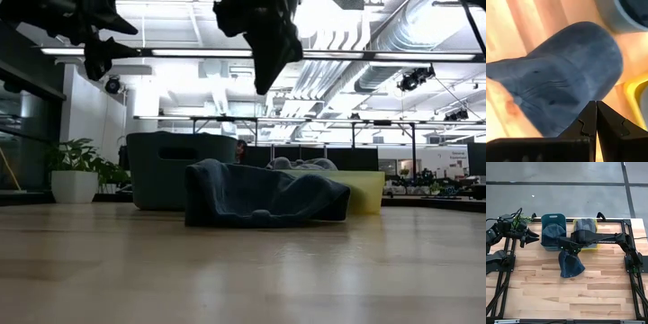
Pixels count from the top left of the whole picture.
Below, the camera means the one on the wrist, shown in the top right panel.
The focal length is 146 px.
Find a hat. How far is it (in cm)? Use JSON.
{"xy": [559, 81], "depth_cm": 21.6}
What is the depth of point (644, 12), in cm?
18.8
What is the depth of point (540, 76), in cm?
21.9
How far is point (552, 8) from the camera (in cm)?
24.9
